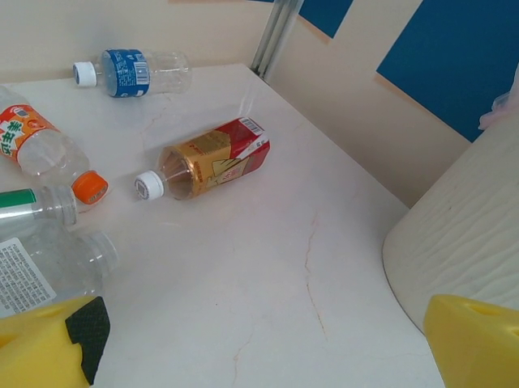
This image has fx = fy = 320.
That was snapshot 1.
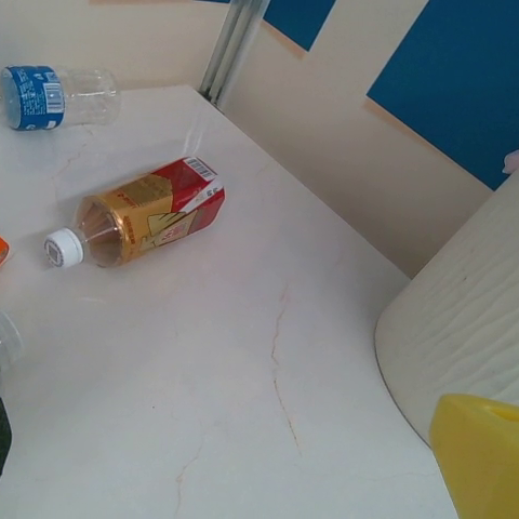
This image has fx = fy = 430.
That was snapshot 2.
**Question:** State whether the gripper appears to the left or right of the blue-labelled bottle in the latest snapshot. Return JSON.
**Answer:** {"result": "right"}

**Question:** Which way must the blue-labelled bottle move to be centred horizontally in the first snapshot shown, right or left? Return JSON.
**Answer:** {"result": "right"}

